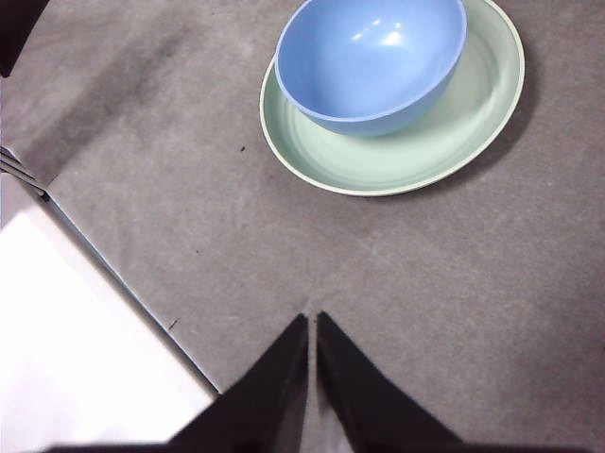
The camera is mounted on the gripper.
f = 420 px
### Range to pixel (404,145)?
~12.8 inches

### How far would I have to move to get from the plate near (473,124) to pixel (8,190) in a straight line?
~17.9 inches

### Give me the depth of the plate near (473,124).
~12.3 inches

